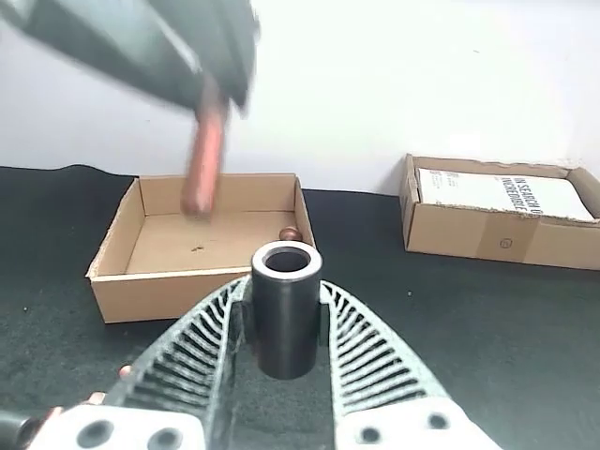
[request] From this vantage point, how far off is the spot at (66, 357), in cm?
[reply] Approx. 28.5cm
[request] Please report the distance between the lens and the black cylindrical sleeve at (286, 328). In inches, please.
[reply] Approx. 4.8in
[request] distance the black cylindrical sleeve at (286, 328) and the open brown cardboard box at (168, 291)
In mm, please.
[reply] Approx. 200mm
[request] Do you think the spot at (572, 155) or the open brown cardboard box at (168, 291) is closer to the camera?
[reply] The open brown cardboard box at (168, 291)
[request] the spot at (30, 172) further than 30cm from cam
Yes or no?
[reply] Yes
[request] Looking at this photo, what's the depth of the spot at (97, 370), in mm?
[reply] Approx. 276mm
